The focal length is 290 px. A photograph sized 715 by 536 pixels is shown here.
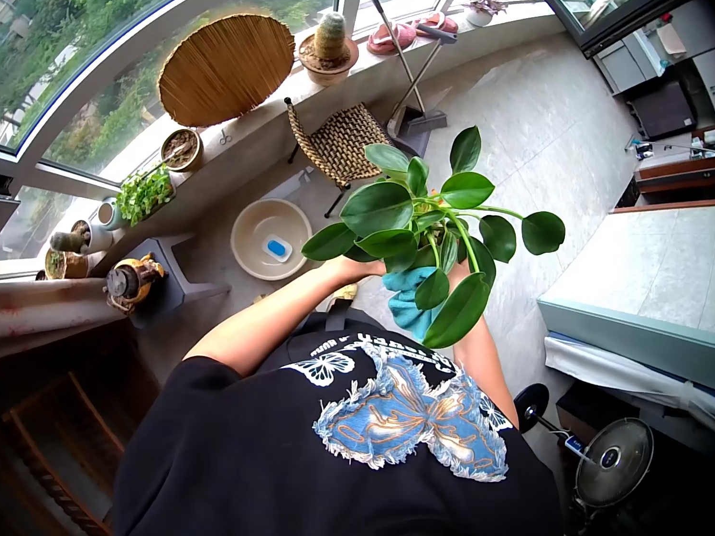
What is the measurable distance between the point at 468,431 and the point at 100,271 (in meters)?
1.283

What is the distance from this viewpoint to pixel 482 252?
35.8 cm

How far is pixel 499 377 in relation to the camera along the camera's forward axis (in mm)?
372

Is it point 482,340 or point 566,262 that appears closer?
point 482,340

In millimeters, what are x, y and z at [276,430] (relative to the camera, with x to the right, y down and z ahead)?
(-56, 119, 183)

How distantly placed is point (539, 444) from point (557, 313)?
1.216m

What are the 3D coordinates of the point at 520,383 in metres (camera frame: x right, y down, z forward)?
(1.118, 0.777, 1.659)

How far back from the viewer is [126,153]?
0.793m

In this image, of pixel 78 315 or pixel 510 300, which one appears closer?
pixel 78 315

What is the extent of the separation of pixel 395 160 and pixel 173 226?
1077 mm

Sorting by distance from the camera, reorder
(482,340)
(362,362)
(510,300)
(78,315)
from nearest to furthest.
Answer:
(362,362), (482,340), (78,315), (510,300)

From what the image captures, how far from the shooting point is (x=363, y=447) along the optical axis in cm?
18.4

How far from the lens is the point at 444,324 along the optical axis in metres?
0.270

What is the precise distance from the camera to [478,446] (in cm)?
21.1

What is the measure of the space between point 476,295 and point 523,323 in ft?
5.389

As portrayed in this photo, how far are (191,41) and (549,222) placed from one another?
855 millimetres

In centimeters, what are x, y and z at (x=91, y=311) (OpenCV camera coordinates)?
(-97.6, 17.1, 74.4)

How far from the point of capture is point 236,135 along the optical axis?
91.6 centimetres

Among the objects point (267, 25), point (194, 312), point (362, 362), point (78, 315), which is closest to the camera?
point (362, 362)

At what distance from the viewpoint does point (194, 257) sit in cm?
143.4

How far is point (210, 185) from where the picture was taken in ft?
3.387

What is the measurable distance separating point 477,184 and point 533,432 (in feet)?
7.723

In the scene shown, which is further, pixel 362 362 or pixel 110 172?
pixel 110 172
